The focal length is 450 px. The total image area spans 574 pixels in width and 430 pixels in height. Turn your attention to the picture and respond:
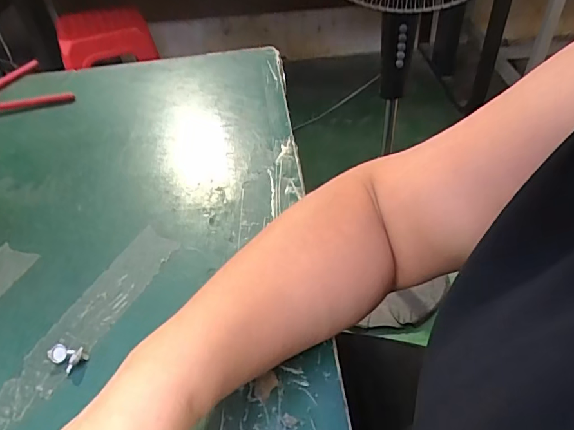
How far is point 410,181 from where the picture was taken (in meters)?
0.294

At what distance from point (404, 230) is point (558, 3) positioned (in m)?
2.119

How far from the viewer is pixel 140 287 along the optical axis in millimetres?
360

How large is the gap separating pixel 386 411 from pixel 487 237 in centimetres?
32.4

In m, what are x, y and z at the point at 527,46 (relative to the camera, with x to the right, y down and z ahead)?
(1.188, -0.830, 2.230)

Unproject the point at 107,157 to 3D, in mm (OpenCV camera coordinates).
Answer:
(-191, -62, 488)

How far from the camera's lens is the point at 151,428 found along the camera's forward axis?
0.207 meters

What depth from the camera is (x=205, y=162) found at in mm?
463

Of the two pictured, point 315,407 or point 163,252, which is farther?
point 163,252

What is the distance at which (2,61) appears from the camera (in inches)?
56.70

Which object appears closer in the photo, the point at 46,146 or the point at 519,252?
the point at 519,252

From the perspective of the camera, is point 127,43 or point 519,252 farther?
point 127,43

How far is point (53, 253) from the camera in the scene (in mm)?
392

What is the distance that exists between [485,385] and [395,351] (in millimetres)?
349

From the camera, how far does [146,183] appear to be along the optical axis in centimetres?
45.2

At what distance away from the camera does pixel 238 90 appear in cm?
56.6

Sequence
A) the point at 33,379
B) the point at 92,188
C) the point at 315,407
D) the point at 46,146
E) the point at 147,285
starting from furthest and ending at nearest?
the point at 46,146
the point at 92,188
the point at 147,285
the point at 33,379
the point at 315,407

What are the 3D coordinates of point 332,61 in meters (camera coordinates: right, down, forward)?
(0.222, -0.755, 2.233)

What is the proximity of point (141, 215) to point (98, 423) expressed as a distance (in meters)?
0.237

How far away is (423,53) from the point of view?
2.195 m

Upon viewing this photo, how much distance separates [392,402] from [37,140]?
0.498 metres

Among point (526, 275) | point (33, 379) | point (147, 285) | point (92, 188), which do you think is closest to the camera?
point (526, 275)

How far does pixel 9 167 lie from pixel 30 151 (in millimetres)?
29
